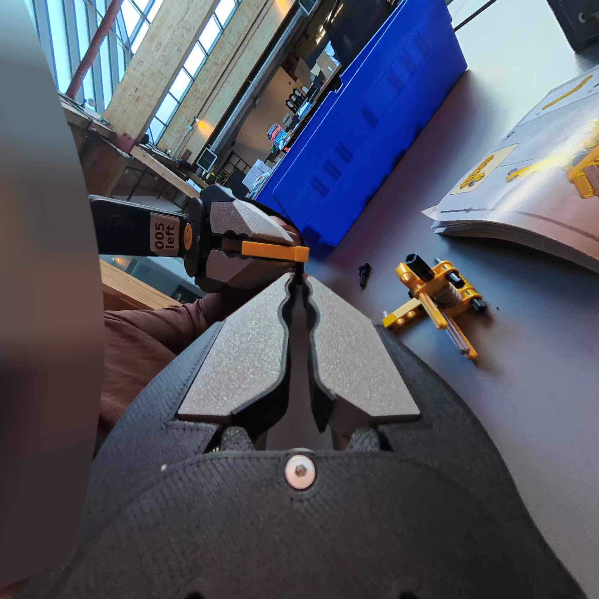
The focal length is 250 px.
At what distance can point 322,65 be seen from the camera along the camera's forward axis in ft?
13.924

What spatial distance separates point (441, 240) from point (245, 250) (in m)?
0.139

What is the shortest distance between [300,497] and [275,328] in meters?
0.054

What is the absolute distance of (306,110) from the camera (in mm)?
4154

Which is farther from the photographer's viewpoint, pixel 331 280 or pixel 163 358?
pixel 163 358

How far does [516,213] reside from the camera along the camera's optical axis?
0.110 metres

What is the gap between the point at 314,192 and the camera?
11.28 inches

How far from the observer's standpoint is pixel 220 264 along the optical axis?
0.655 ft

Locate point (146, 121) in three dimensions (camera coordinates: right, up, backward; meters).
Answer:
(-2.514, 2.925, -4.137)

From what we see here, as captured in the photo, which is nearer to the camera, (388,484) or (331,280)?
(388,484)

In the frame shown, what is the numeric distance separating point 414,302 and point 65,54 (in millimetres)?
6176

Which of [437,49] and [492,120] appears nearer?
[492,120]

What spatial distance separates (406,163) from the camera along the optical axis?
29.7 centimetres

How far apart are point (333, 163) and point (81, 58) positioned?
6.032m

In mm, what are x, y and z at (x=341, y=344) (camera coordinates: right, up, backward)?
(14, -16, -86)

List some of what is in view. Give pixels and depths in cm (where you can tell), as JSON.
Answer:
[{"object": "grey table", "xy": [534, 405], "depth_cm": 9.5}, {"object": "yellow assembly", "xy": [434, 301], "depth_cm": 13.5}, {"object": "small black pin", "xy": [299, 271]}]

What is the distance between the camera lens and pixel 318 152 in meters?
0.271

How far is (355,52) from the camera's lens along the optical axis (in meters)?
1.260
